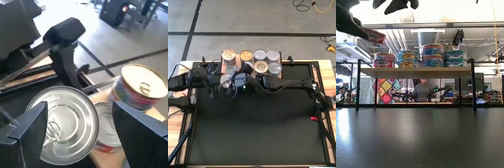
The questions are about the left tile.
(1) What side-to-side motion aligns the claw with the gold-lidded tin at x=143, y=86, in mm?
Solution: 120mm to the right
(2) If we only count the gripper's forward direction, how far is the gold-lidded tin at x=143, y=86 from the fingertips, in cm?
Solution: 15.3cm
